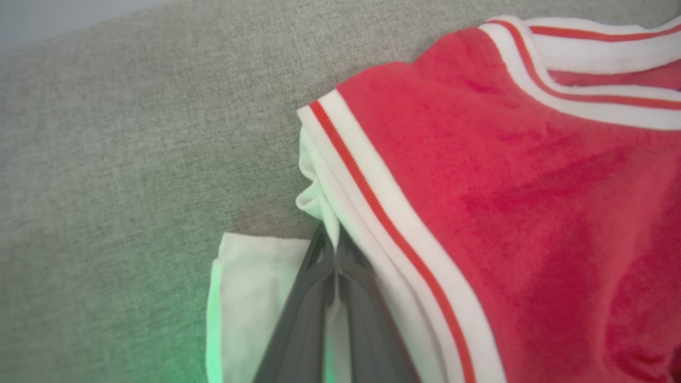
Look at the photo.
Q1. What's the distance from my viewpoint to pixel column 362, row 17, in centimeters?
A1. 12.6

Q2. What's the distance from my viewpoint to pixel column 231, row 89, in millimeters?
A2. 115

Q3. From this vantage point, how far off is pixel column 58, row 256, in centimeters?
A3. 9.9

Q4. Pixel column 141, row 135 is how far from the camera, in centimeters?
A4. 10.9

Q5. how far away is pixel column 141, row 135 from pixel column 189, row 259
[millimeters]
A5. 56

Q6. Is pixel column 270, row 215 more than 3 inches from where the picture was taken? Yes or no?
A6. Yes.

